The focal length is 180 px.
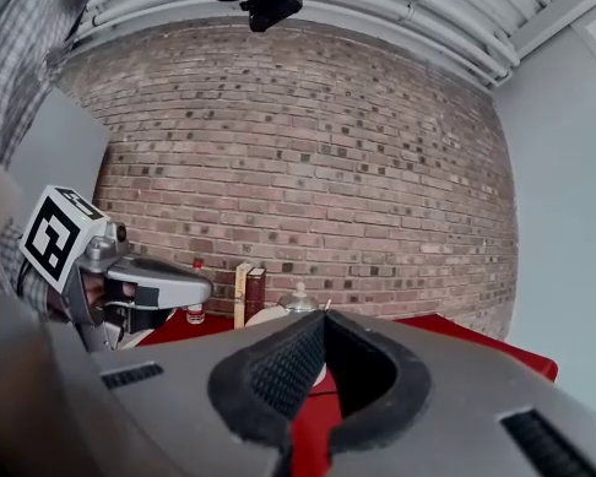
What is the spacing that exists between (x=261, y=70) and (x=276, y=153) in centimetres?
51.3

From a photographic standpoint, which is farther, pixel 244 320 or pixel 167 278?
pixel 244 320

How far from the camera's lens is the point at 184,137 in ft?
2.386

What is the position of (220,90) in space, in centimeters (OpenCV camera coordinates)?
(-41.1, -71.6, 73.6)

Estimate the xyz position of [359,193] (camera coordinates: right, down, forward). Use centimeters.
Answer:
(27.1, -19.9, 76.9)

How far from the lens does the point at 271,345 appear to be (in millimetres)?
69

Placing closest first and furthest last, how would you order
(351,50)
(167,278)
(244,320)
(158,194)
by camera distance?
(167,278) → (244,320) → (158,194) → (351,50)

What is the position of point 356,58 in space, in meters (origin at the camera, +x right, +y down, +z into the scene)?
(0.313, -1.078, 0.780)

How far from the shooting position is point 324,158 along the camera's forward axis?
0.762 meters

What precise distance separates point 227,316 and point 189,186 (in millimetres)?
556

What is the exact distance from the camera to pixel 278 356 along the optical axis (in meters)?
0.066

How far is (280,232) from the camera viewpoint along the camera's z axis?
0.748 meters

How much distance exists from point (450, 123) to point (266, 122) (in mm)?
1137

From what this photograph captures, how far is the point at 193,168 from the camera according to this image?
2.394ft

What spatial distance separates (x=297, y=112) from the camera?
75.7 cm

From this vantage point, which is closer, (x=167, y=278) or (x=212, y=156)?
(x=167, y=278)

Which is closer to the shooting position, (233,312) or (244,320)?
(244,320)

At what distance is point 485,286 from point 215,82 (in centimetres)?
194.2

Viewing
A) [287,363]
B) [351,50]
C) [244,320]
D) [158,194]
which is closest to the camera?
[287,363]

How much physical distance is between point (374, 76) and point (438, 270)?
3.787 ft

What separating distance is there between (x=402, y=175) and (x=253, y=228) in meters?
0.738

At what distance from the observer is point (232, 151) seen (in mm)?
740

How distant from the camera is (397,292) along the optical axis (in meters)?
0.773
